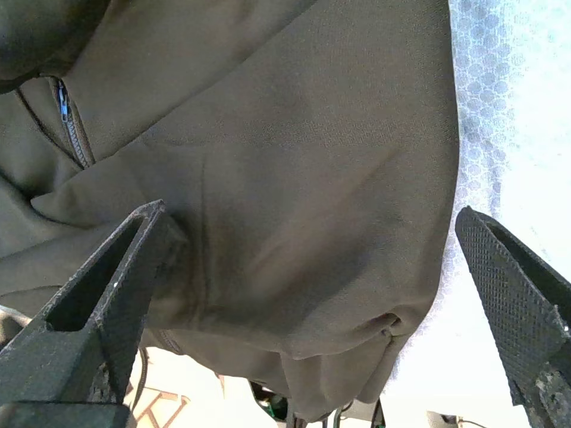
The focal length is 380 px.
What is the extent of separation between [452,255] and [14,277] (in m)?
0.397

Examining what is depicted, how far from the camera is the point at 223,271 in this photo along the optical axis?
30.3 cm

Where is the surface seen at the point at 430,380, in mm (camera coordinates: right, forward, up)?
(112, 294, -129)

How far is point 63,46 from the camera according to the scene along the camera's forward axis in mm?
266

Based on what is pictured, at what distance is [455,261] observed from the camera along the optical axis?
24.0 cm

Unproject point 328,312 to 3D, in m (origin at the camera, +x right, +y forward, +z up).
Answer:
(0.029, 0.259, -0.067)

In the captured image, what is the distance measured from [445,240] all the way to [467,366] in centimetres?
11.4

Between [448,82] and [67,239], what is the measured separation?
0.318 m

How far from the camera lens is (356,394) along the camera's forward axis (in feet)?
1.018

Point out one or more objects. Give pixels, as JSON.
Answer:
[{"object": "bed", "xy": [555, 90]}, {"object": "garment", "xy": [287, 148]}]

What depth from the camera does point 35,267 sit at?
1.149 ft

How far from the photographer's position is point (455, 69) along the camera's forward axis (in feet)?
0.686

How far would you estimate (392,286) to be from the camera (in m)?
0.238

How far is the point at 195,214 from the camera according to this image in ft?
0.978

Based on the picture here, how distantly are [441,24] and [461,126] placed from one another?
59mm
